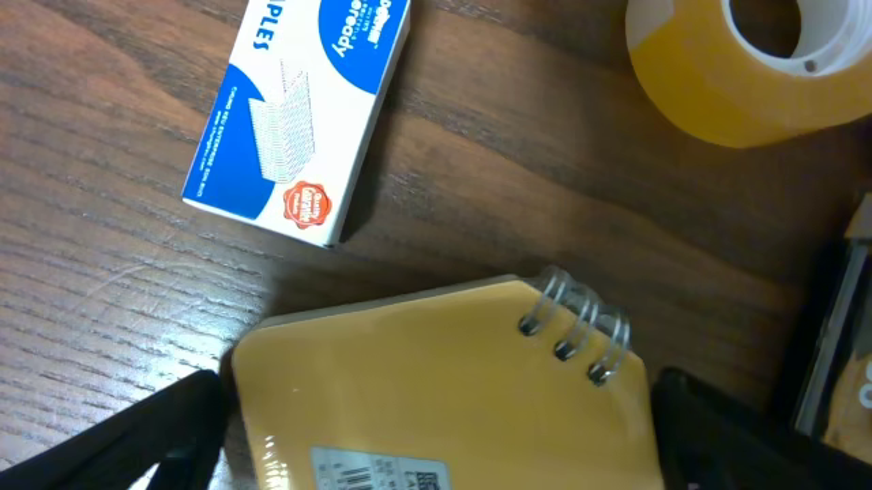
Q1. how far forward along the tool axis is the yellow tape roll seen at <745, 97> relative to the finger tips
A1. 2.0 centimeters

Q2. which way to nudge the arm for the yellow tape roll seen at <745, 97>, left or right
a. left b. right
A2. b. right

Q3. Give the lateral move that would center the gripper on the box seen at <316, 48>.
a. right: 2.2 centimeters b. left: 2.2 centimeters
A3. b. left: 2.2 centimeters

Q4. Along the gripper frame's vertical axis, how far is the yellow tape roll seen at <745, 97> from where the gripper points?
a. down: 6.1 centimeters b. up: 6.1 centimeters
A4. b. up: 6.1 centimeters

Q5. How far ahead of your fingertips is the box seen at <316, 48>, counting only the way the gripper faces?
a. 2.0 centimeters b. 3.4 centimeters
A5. a. 2.0 centimeters

